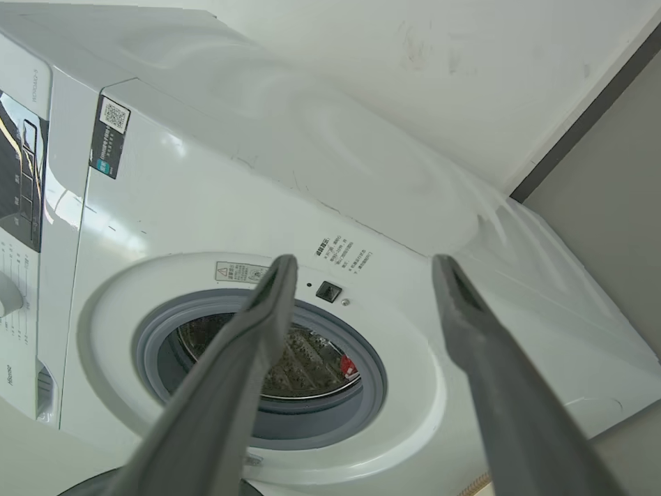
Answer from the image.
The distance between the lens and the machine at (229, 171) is 295 millimetres.
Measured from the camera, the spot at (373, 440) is 548 millimetres away.
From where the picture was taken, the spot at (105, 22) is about 366 millimetres away.
